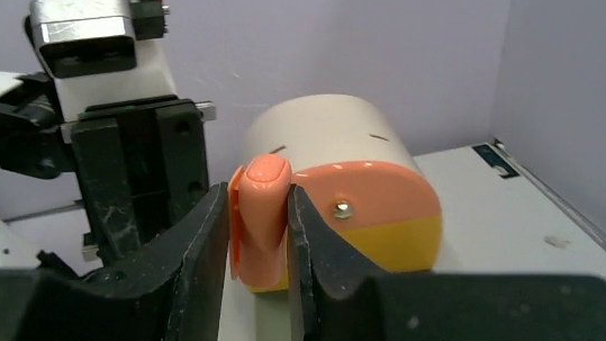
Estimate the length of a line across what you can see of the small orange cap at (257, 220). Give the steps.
Actual span ≈ 4.4 cm
Edges: (252, 286), (264, 154)
Span in pixels = √((264 - 252)² + (286 - 154)²) = 133 px
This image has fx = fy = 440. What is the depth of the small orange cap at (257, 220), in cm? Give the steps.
Depth = focal length · actual span / span in pixels = 440 · 4.4 / 133 = 14.6 cm
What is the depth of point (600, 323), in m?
0.03
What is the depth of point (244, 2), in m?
0.69
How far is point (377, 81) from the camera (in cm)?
80.3
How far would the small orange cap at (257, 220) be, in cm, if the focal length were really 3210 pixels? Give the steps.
Depth = focal length · actual span / span in pixels = 3210 · 4.4 / 133 = 106.2 cm
